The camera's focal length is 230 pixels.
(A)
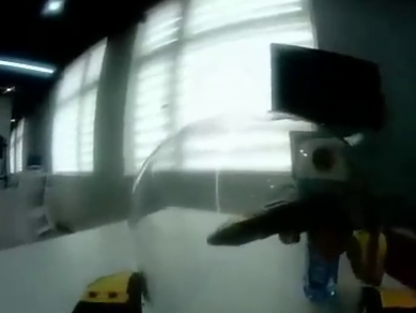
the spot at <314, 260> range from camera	12.7 inches
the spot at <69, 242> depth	26.8 inches
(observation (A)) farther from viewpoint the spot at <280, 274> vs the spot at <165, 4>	the spot at <165, 4>
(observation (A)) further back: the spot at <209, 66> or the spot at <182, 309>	the spot at <209, 66>
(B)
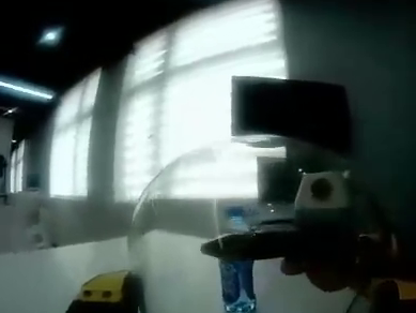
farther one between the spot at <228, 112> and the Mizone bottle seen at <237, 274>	the spot at <228, 112>
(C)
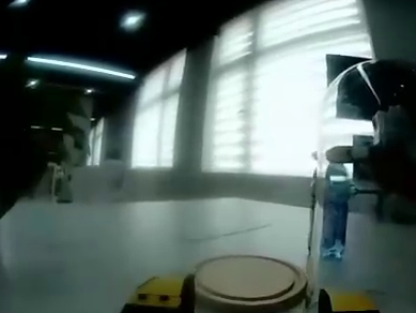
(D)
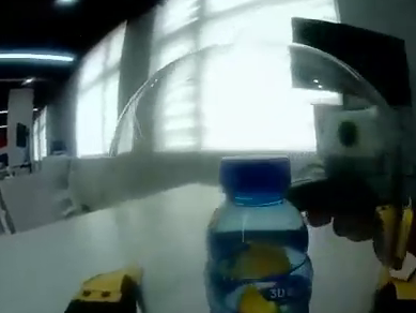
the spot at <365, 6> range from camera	36.0 inches
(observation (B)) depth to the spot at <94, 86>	114.6 inches
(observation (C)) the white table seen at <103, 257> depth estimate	14.6 inches
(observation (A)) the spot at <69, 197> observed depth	110.2 inches
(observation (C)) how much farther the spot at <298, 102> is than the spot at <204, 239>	43.4 inches
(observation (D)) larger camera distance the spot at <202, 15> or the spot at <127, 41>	the spot at <127, 41>
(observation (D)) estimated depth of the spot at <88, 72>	130.0 inches
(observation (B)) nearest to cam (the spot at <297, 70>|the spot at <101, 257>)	the spot at <101, 257>
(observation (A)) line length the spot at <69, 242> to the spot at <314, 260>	31.5 inches
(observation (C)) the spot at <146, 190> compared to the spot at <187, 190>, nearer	the spot at <187, 190>
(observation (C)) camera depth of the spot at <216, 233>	23.8 inches
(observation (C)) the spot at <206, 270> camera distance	12.3 inches
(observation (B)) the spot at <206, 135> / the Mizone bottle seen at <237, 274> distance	55.0 inches
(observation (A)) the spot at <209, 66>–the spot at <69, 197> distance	102.1 inches
